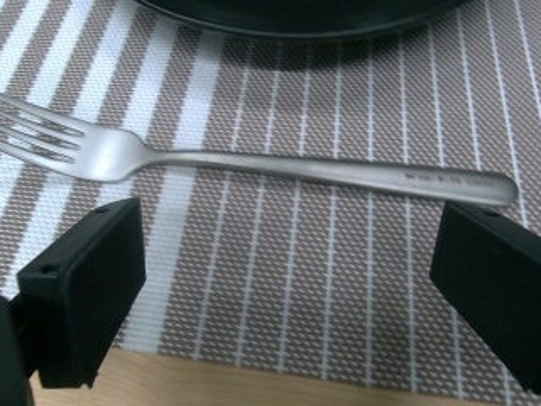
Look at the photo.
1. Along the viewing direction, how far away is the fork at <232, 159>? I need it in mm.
130
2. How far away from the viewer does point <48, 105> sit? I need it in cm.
14.8
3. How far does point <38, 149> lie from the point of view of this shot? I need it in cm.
13.7
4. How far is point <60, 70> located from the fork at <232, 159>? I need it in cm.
9.3
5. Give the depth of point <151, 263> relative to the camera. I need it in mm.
121
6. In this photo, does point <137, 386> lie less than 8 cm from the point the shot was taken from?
Nope.
